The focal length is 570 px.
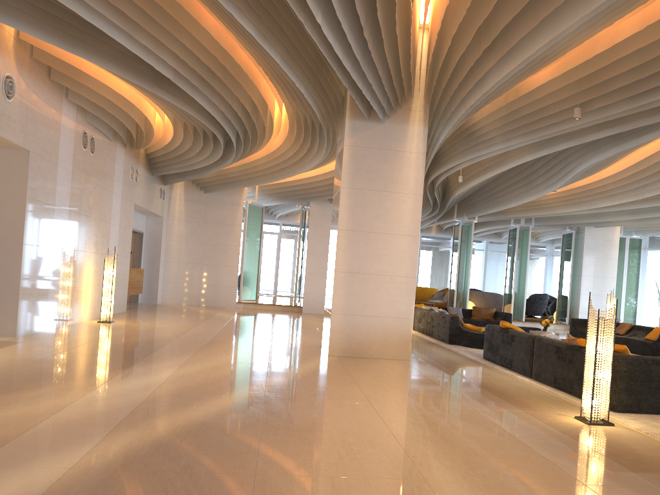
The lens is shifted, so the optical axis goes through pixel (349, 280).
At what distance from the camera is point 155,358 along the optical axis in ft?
23.0

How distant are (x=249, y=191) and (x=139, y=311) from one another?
663 centimetres

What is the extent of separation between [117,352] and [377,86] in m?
4.77

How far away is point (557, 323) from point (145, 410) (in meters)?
17.2

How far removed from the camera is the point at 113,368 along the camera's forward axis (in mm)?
6126

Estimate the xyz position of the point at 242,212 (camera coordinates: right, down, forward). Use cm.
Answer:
(-337, -215, 1800)

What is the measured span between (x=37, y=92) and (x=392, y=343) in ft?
20.3

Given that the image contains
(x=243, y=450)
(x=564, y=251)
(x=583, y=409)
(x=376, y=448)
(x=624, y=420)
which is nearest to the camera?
(x=243, y=450)

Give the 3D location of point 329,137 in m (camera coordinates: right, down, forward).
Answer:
(-0.41, -2.81, 11.24)

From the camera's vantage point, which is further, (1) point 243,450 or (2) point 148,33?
(2) point 148,33

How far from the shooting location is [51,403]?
177 inches

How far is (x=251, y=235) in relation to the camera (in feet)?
60.4

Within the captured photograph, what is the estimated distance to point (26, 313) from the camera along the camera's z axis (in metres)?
8.23

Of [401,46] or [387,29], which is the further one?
[401,46]

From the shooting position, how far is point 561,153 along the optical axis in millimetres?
10930

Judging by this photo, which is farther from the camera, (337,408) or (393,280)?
(393,280)

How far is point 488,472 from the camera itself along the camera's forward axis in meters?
3.58

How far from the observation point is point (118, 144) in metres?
12.1

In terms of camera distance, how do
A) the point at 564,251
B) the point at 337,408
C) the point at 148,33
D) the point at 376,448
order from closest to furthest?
1. the point at 376,448
2. the point at 337,408
3. the point at 148,33
4. the point at 564,251

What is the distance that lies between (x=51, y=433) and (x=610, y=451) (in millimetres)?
3951

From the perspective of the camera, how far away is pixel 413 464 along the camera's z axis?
3633 millimetres

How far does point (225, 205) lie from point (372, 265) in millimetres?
10535

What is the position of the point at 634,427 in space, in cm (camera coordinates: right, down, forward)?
(256, 132, 514)
